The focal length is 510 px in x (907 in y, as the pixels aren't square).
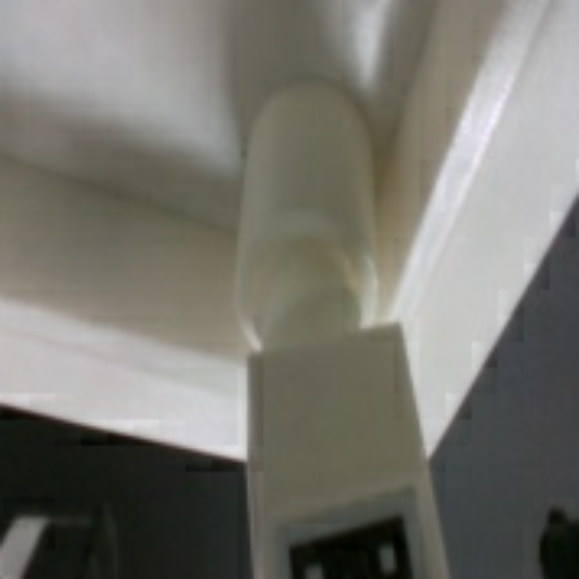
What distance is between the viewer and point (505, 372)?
180 millimetres

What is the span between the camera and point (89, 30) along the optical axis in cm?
11.8

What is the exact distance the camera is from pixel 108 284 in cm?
12.9

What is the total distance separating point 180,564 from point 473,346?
180 mm

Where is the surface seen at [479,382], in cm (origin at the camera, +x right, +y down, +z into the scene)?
(6.8, 1.9, 18.3)

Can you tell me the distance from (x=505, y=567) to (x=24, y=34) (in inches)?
9.40

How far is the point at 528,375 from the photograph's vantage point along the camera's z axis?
18.1 centimetres

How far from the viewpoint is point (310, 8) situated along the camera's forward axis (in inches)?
4.48

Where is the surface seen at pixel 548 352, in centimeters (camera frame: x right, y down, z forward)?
(8.8, 1.2, 17.5)

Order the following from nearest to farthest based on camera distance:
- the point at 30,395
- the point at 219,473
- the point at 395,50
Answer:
the point at 395,50, the point at 30,395, the point at 219,473

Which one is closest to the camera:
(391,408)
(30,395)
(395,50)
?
(391,408)

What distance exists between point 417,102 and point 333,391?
0.150ft

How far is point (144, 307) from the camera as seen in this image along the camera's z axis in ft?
0.425

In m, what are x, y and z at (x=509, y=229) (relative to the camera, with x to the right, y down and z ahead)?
(0.046, -0.007, 0.107)

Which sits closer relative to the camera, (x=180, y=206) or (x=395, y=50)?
(x=395, y=50)

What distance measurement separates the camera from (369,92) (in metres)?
0.124

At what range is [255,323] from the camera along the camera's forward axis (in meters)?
0.115

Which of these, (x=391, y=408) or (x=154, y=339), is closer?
(x=391, y=408)

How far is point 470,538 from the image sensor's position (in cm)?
23.7

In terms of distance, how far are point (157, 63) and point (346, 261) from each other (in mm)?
52

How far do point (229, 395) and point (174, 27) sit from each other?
54 millimetres

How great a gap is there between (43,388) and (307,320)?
76mm
